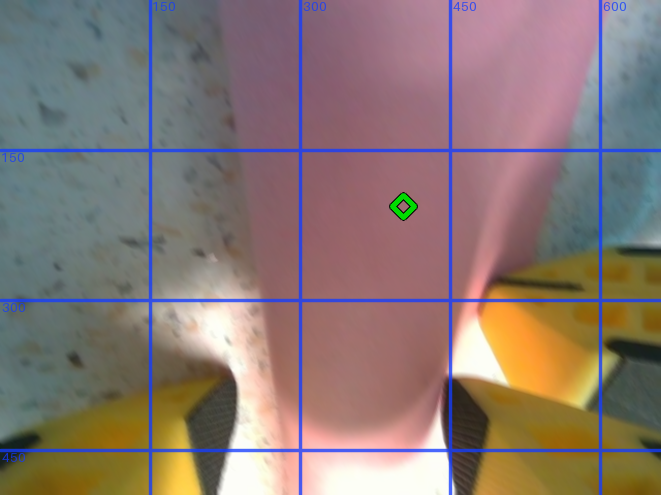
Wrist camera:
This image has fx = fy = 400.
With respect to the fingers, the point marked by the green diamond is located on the right.
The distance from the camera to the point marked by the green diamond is 7.9 cm.
